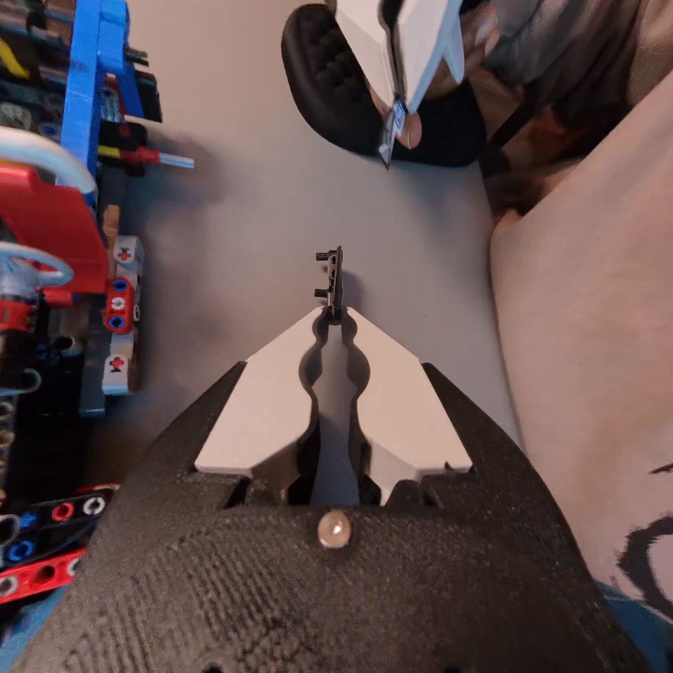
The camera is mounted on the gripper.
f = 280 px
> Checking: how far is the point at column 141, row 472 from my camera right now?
0.063 m
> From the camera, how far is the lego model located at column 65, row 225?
0.099 m
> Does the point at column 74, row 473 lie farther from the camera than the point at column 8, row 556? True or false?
true
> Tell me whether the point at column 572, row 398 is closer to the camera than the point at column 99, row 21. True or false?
false
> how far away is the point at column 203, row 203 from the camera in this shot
0.161 m
